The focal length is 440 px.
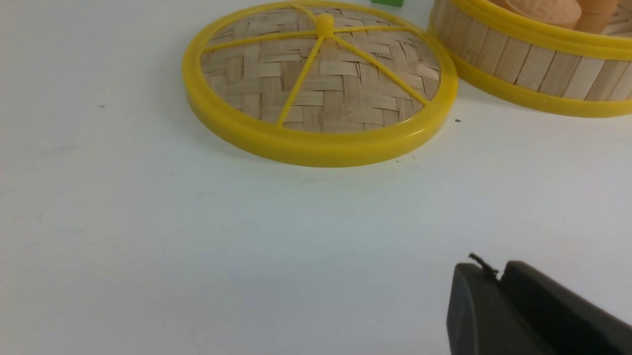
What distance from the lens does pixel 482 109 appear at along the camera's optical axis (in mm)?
378

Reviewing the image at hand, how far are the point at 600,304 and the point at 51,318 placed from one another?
293mm

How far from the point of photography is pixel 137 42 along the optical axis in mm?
413

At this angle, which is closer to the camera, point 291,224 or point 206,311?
point 206,311

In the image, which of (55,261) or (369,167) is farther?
(369,167)

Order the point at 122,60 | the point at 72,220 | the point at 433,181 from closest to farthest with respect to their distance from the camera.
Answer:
the point at 72,220 → the point at 433,181 → the point at 122,60

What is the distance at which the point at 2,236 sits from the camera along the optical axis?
0.841ft

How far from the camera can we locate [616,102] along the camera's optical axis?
0.37 m

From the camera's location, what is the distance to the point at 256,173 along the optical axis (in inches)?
12.04

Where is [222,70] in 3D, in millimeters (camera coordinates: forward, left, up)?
(350, 75, 89)

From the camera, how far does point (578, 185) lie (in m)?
0.32

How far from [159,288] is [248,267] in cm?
4.8

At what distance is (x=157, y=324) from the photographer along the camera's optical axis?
22.6 cm

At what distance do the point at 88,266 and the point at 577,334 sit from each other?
0.24 meters

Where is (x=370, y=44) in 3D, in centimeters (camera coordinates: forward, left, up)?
(37.2, -4.4, 11.6)

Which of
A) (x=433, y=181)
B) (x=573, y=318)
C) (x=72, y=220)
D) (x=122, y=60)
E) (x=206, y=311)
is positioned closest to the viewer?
(x=573, y=318)

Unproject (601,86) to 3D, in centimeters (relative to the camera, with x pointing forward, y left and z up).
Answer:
(35.7, -22.6, 7.8)

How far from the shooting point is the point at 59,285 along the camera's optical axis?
23.7cm

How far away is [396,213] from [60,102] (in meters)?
0.27

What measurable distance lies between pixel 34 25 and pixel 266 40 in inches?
9.26

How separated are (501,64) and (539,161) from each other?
3.62 inches

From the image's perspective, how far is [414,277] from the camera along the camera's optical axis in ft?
0.84
